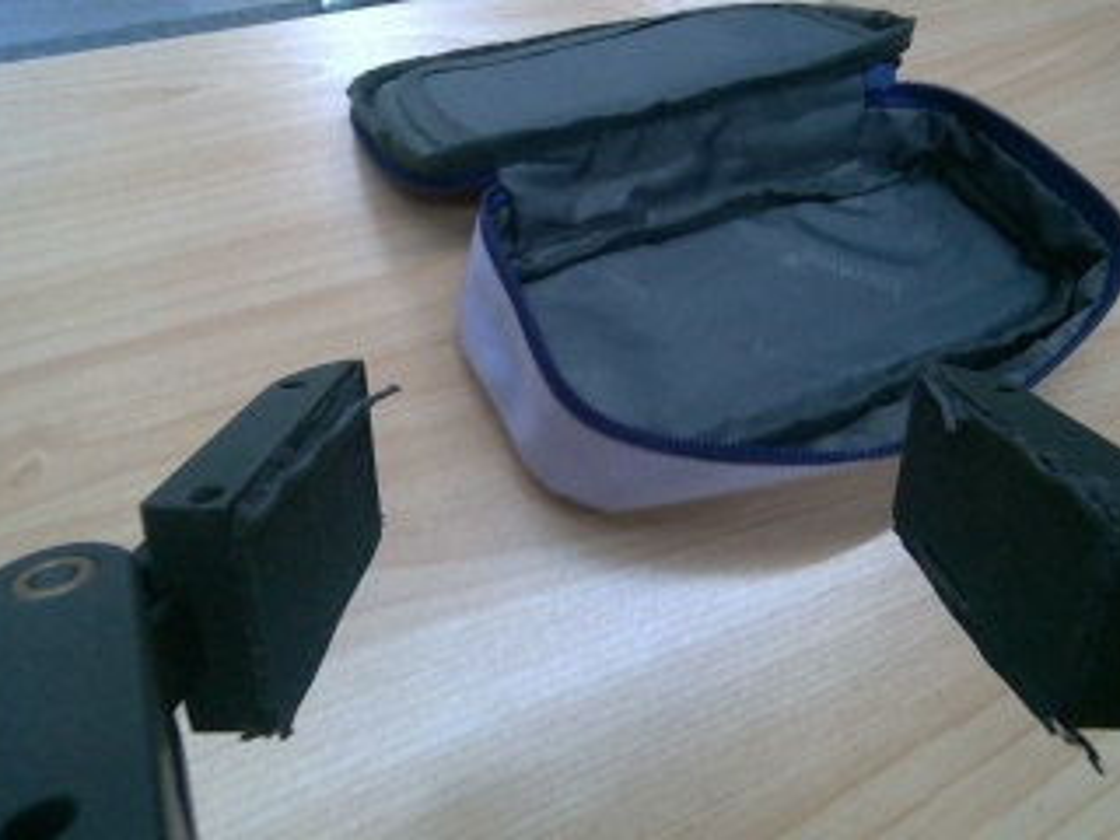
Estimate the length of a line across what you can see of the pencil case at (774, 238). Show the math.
Actual size: about 21.6 cm
Edges: (465, 294), (1088, 183)
Size in the image = sqrt((1088 - 465)^2 + (294 - 183)^2) = 633 px
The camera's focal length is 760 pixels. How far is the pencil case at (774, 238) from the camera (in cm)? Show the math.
Distance from the camera = focal length * actual size / size in the image = 760 * 21.6 / 633 = 25.9 cm
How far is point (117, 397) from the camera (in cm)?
22.8
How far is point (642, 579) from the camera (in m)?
0.213
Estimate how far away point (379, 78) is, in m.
0.303
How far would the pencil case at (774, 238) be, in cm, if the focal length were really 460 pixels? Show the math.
Distance from the camera = focal length * actual size / size in the image = 460 * 21.6 / 633 = 15.7 cm
